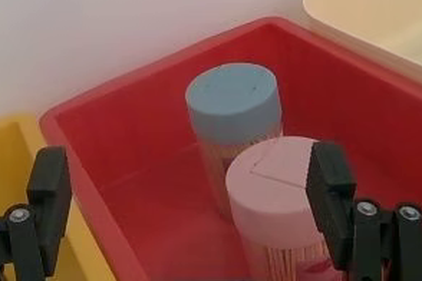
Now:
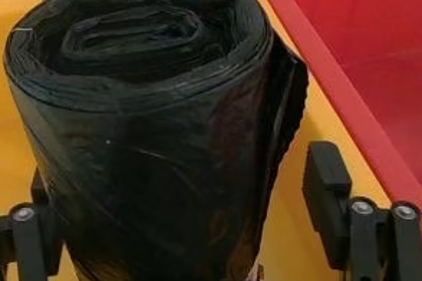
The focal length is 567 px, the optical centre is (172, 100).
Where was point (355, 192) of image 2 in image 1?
[81, 256]
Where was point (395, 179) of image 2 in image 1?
[112, 239]
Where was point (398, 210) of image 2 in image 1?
on the gripper
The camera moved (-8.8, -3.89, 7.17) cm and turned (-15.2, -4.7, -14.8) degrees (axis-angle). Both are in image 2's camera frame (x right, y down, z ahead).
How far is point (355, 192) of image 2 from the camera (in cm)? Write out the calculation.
Match in image 1: (81, 256)
Lens distortion: small
Corrected for the turn = (81, 256) rotated by (15.2, 4.7, 14.8) degrees = (114, 81)
Shift in x = 114 - 355 = -241 px
Pixels from centre = 114 - 172 = -58 px
Depth = (focal length * move right - pixels from centre * move ahead) / shift = (567 * (-8.8) - (-58) * 7.17) / (-241) = (-4989.6 - (-415.86)) / (-241) = -4573.74 / (-241) = 19.0 cm
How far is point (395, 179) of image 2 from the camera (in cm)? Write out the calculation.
Match in image 1: (112, 239)
Lens distortion: small
Corrected for the turn = (112, 239) rotated by (15.2, 4.7, 14.8) degrees = (146, 74)
Shift in x = 146 - 395 = -249 px
Pixels from centre = 146 - 172 = -26 px
Depth = (focal length * move right - pixels from centre * move ahead) / shift = (567 * (-8.8) - (-26) * 7.17) / (-249) = (-4989.6 - (-186.42)) / (-249) = -4803.18 / (-249) = 19.3 cm
